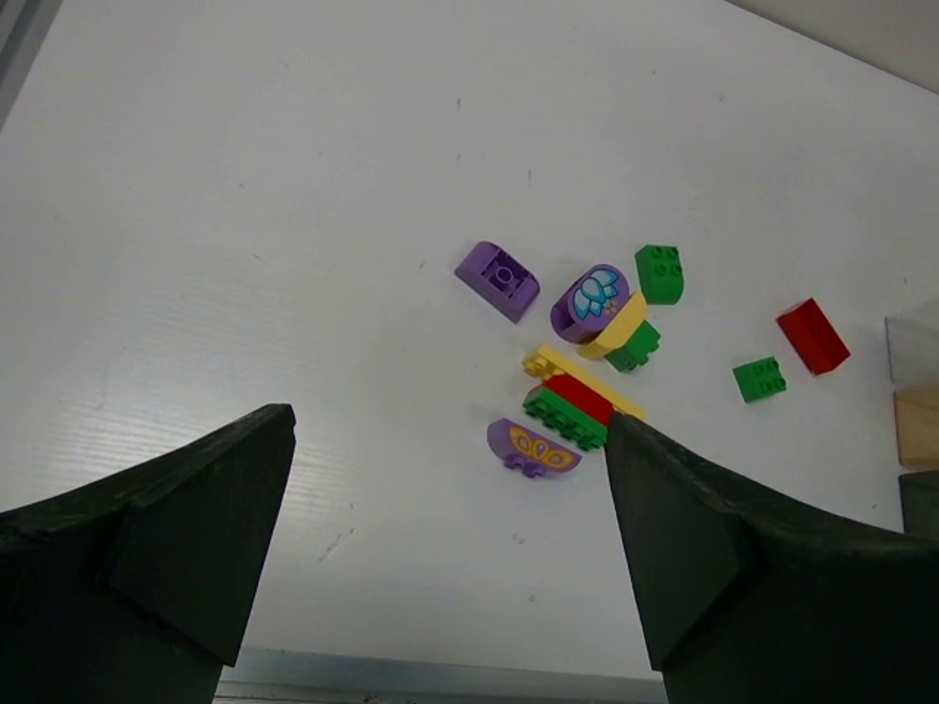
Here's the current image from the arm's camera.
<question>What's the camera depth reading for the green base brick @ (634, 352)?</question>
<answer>0.439 metres</answer>
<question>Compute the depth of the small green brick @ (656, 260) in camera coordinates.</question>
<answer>0.487 metres</answer>
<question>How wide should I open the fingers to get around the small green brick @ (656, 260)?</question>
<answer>0.036 metres</answer>
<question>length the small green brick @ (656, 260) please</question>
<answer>0.051 metres</answer>
